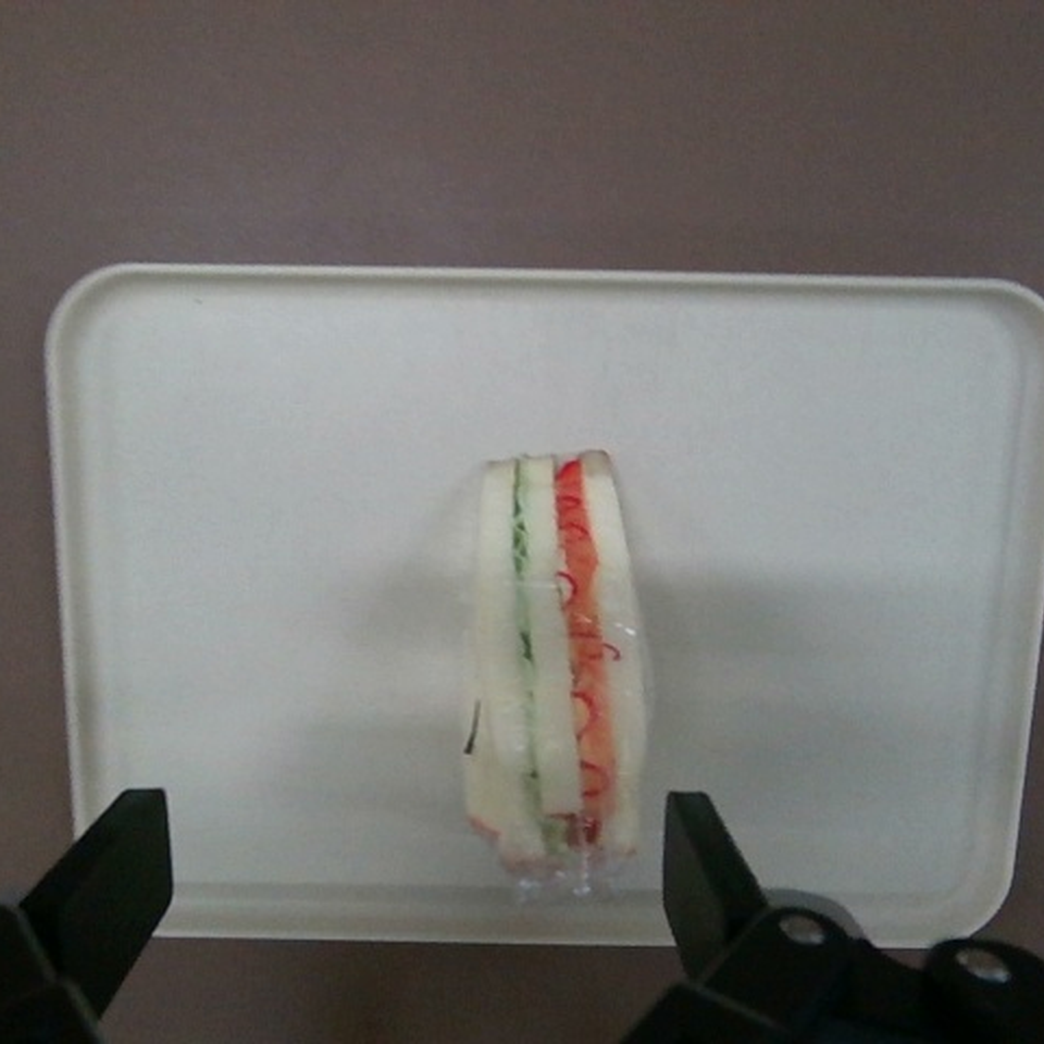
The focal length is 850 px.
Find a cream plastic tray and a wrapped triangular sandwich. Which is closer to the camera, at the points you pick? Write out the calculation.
Cream plastic tray: at (220, 544), depth ≈ 32.8 cm
Wrapped triangular sandwich: at (557, 664), depth ≈ 26.1 cm
Comparison: 26.1 < 32.8
Closer: wrapped triangular sandwich
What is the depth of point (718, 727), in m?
0.337
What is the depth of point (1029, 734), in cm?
33.8
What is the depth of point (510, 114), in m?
0.307
